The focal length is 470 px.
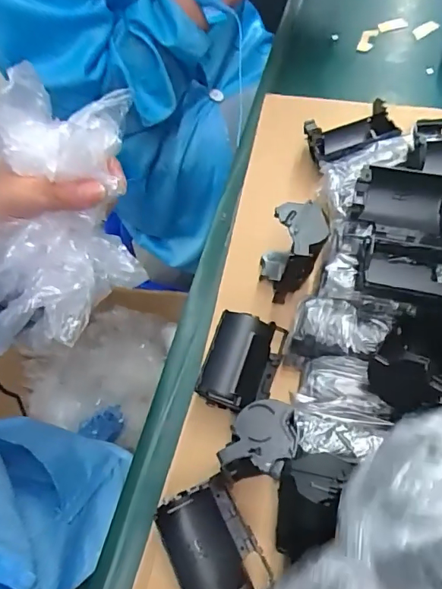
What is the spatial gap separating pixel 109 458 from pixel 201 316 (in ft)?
0.85

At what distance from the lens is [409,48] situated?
0.49m

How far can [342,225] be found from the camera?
35.4cm

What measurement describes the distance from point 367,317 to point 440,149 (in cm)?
14.9

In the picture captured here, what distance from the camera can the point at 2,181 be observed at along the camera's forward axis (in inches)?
11.23

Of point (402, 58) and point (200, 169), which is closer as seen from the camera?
point (402, 58)

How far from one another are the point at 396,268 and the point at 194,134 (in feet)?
1.36

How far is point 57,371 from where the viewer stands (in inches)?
39.43

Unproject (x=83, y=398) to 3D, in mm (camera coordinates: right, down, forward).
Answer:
(-291, 220, 985)

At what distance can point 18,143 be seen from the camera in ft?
0.89

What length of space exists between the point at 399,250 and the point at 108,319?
2.501ft

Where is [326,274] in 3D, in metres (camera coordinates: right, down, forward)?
(0.076, -0.015, 0.337)

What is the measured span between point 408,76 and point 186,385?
0.39 m

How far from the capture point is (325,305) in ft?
1.07

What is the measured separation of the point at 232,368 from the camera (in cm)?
31.9

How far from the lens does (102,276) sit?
29.7 cm

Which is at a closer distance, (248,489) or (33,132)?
(33,132)

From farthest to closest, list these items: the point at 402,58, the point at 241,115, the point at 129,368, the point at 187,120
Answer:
the point at 129,368 → the point at 187,120 → the point at 241,115 → the point at 402,58

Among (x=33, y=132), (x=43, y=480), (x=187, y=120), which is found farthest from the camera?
(x=187, y=120)

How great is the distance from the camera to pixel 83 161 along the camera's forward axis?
0.27 meters

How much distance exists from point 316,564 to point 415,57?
0.51 meters

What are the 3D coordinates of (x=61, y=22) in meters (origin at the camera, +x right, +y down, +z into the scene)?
(-0.162, -0.276, 0.474)
